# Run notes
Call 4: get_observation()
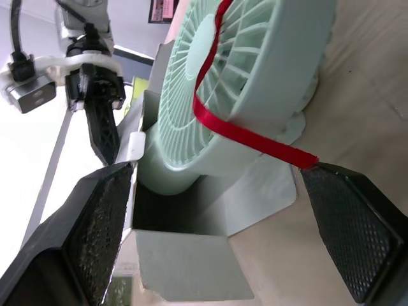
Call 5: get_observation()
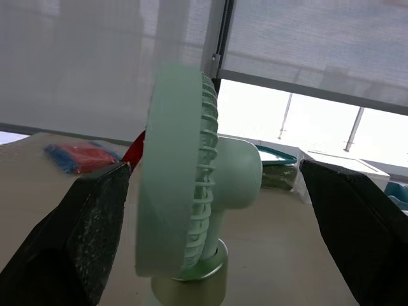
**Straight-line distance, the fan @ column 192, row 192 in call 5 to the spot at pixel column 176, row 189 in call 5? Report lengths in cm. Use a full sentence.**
The 3D distance between the fan @ column 192, row 192 in call 5 and the spot at pixel column 176, row 189 in call 5 comes to 0.6 cm.

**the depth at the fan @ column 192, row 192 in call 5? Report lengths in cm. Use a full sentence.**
The camera's distance to the fan @ column 192, row 192 in call 5 comes out to 9.3 cm.

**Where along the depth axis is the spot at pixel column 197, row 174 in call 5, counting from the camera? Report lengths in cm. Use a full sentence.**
The spot at pixel column 197, row 174 in call 5 is at a depth of 10.0 cm.

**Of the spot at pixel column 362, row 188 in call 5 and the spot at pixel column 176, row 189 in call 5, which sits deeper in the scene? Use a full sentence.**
Out of the spot at pixel column 362, row 188 in call 5 and the spot at pixel column 176, row 189 in call 5, the one further from the camera is the spot at pixel column 176, row 189 in call 5.

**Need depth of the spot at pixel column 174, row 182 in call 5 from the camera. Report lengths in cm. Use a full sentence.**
The camera is separated from the spot at pixel column 174, row 182 in call 5 by 9.2 cm.

